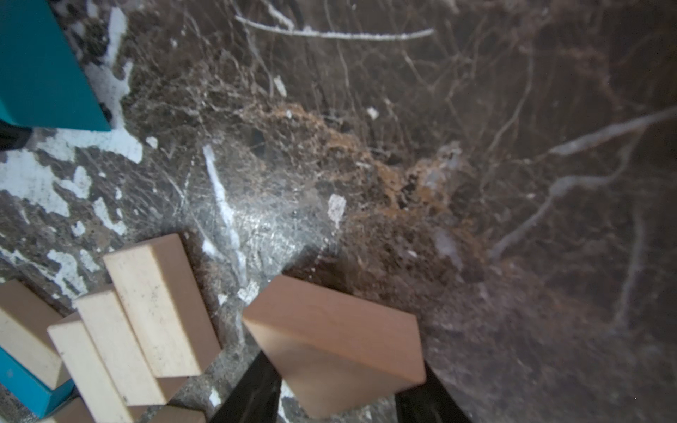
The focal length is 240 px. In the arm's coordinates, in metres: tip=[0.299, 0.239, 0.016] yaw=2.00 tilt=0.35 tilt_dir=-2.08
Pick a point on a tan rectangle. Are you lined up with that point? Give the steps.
Tan rectangle: at (142, 390)
Going straight down, the gripper lands at: (337, 347)
Gap right in the image ~ -0.098 m
Gap up in the image ~ -0.037 m
Image right, in the arm's axes = (cos(yaw), sin(yaw)) = (cos(2.00), sin(2.00)) = (-0.416, 0.909)
Image up, in the arm's axes = (-sin(yaw), cos(yaw)) = (-0.909, -0.416)
Move = gap right * image right + gap up * image up = -0.098 * (-0.416, 0.909) + (-0.037) * (-0.909, -0.416) = (0.074, -0.074) m
Target = tip + move = (0.299, 0.239) + (0.074, -0.074) = (0.373, 0.165) m
Length of the move = sqrt(0.074**2 + (-0.074)**2) = 0.105 m
Lined up (within 0.02 m)? 0.105 >= 0.02, so no
